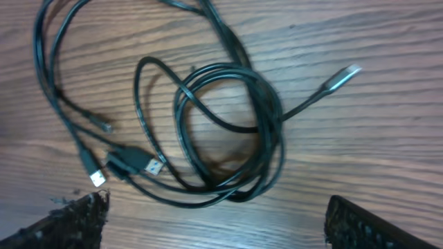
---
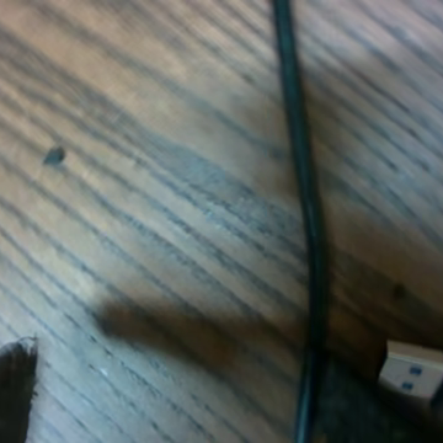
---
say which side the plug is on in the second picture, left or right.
Right.
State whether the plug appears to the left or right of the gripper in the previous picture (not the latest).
Left.
